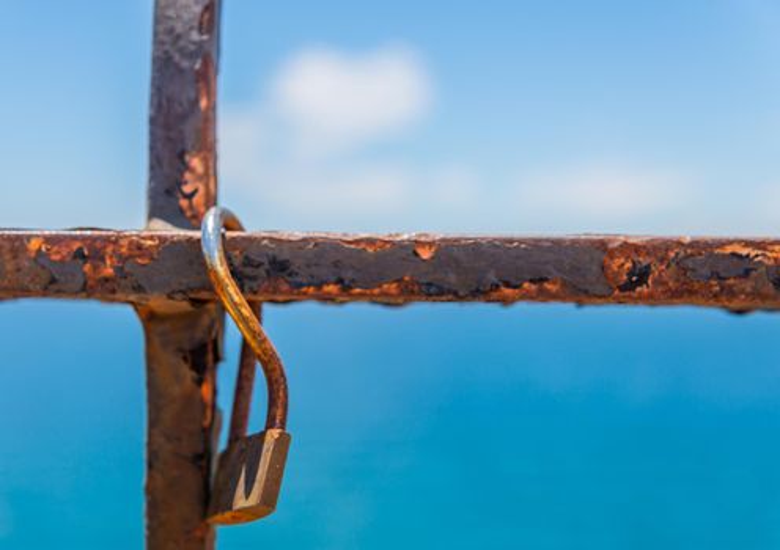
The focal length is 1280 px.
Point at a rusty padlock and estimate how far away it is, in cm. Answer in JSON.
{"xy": [258, 450], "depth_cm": 44.1}
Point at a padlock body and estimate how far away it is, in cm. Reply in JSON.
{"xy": [249, 478], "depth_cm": 44.2}
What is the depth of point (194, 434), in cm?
52.9
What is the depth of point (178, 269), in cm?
45.2
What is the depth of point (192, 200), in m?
0.536
